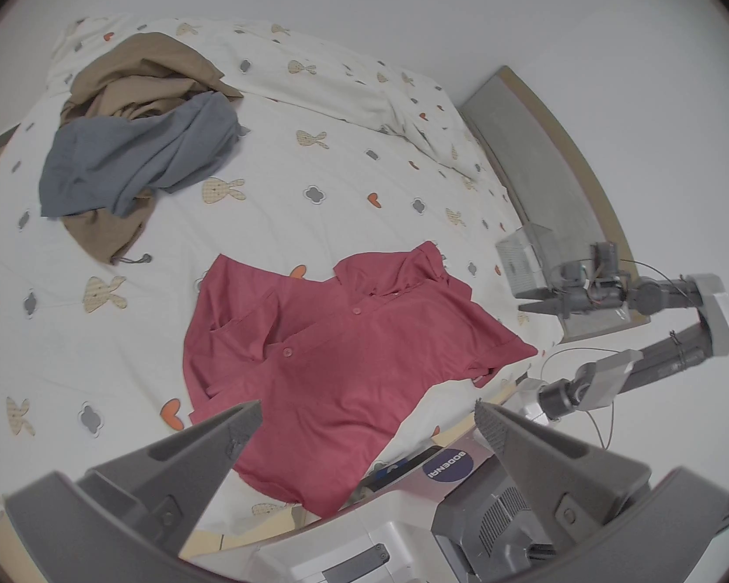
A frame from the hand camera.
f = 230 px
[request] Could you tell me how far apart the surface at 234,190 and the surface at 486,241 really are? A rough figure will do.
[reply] 746 millimetres
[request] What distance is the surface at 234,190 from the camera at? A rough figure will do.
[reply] 356 millimetres
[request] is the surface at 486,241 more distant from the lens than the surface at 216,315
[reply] yes
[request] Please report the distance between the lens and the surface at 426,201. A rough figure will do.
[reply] 606 millimetres
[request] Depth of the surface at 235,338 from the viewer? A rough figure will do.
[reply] 290 millimetres
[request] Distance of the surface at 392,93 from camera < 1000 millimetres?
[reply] yes
